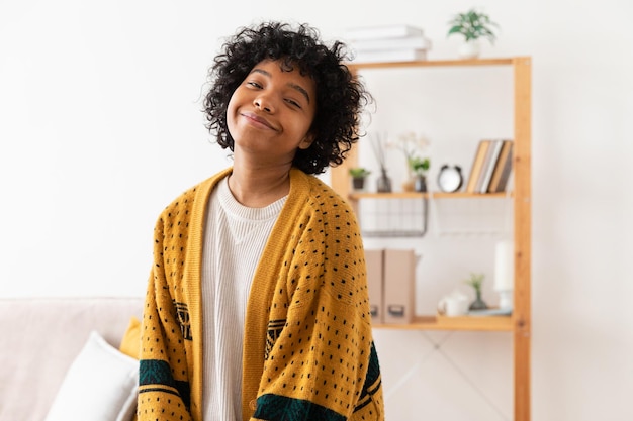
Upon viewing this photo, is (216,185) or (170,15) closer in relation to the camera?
(216,185)

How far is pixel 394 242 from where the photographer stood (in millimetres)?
3428

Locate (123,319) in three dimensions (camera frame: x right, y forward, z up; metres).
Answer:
(-0.61, 2.72, -0.34)

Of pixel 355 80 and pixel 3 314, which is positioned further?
pixel 3 314

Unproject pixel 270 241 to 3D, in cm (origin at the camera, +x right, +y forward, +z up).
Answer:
(-8, 149, -5)

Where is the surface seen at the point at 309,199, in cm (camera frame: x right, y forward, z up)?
(-1, 151, 2)

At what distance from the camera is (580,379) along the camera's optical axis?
328 cm

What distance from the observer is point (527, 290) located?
2996mm

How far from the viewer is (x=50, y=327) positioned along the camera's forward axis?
276 centimetres

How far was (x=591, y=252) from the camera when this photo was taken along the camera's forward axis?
3.26 m

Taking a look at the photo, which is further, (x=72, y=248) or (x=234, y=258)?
(x=72, y=248)

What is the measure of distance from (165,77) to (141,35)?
206 mm

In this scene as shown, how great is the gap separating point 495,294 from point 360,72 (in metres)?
1.02

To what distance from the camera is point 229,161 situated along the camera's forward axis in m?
3.50

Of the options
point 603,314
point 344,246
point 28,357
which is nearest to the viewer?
point 344,246

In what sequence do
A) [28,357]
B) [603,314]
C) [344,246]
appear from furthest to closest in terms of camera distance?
[603,314] → [28,357] → [344,246]

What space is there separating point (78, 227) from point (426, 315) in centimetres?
150

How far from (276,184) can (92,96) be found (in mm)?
2276

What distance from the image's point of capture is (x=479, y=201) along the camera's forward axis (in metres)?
3.35

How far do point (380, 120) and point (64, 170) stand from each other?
1.35 m

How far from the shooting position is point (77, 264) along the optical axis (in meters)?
3.64

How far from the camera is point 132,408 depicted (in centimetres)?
247

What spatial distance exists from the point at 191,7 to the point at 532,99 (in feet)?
4.68
